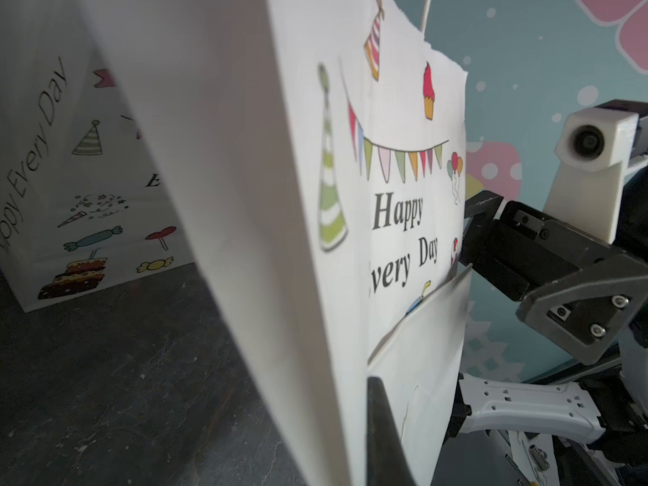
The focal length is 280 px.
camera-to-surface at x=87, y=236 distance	27.0 cm.
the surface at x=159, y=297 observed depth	37.8 cm.
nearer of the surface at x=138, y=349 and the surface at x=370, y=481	The surface at x=370, y=481.
